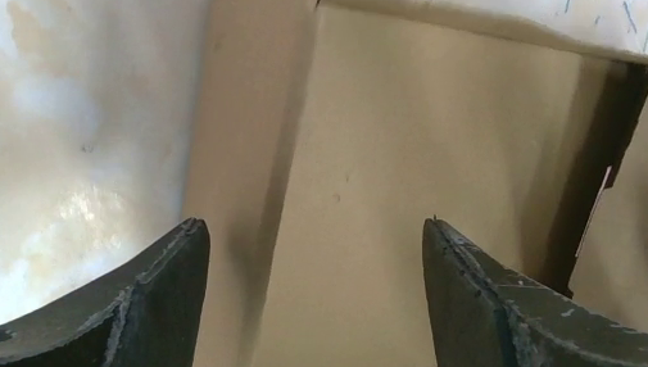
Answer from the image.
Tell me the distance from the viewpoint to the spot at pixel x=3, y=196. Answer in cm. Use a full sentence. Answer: Relative to the camera, the spot at pixel x=3, y=196 sits at a depth of 16.2 cm.
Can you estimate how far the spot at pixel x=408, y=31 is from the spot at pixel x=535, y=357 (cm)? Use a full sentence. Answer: distance from the spot at pixel x=535, y=357 to the spot at pixel x=408, y=31 is roughly 16.5 cm
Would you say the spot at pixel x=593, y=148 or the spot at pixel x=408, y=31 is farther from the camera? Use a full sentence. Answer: Seen from the camera, of the spot at pixel x=593, y=148 and the spot at pixel x=408, y=31 the further one is the spot at pixel x=593, y=148.
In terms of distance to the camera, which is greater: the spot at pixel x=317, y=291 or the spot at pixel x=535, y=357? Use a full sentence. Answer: For the spot at pixel x=317, y=291 versus the spot at pixel x=535, y=357, the deeper object is the spot at pixel x=317, y=291.
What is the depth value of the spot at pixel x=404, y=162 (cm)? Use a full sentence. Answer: The estimated depth of the spot at pixel x=404, y=162 from the camera is 23.9 cm.
